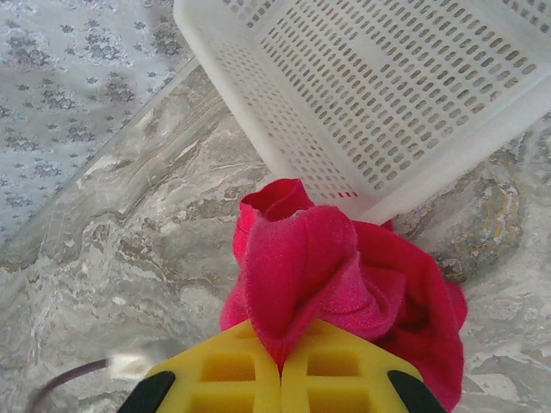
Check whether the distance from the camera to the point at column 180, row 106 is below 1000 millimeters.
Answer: yes
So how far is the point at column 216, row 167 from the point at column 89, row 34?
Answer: The estimated distance from the point at column 89, row 34 to the point at column 216, row 167 is 237 millimeters.
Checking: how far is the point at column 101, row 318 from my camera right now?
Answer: From the viewpoint of this photo, the point at column 101, row 318 is 550 millimeters away.
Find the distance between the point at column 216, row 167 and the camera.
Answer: From the viewpoint of this photo, the point at column 216, row 167 is 459 millimeters away.
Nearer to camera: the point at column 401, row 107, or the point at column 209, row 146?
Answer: Weighing the point at column 401, row 107 against the point at column 209, row 146 for camera distance, the nearer is the point at column 401, row 107.
